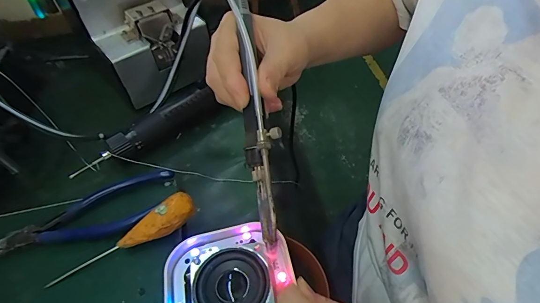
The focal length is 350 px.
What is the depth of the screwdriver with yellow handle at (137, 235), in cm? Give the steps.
Edges: (46, 288), (182, 191)
Physical span ≈ 14.0 cm
Apparent span = √((182 - 46)² + (288 - 191)²) = 167 px
Depth = focal length · physical span / apparent span = 350 · 14.0 / 167 = 29.3 cm
